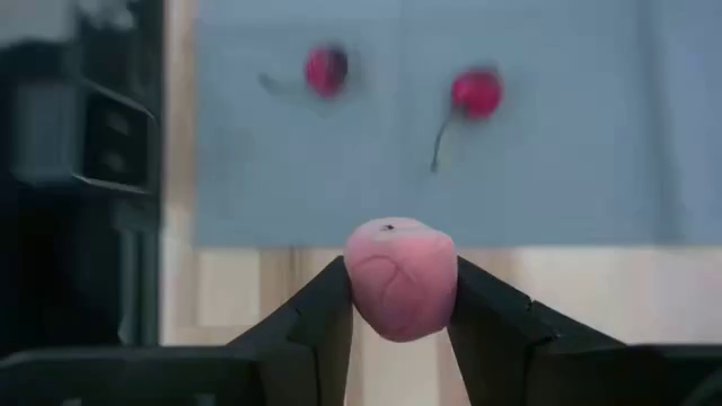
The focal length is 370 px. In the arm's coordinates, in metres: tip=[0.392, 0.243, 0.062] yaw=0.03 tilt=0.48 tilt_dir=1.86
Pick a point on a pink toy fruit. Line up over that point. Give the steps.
Pink toy fruit: at (402, 276)
Going straight down, the gripper lands at: (397, 267)
Gap right in the image ≈ 0.002 m
Gap up in the image ≈ -0.001 m
Image right, in the arm's axes = (cos(yaw), sin(yaw)) = (cos(0.03), sin(0.03)) = (1.000, 0.030)
Image up, in the arm's axes = (-sin(yaw), cos(yaw)) = (-0.030, 1.000)
Move = gap right · image right + gap up · image up = 0.002 · (1.000, 0.030) + (-0.001) · (-0.030, 1.000) = (0.002, -0.001) m
Goal = tip + move = (0.392, 0.243) + (0.002, -0.001) = (0.394, 0.242) m
Distance to move = √(0.002² + (-0.001)²) = 0.002 m
Lined up to begin with (within 0.02 m)? 0.002 < 0.02, so yes
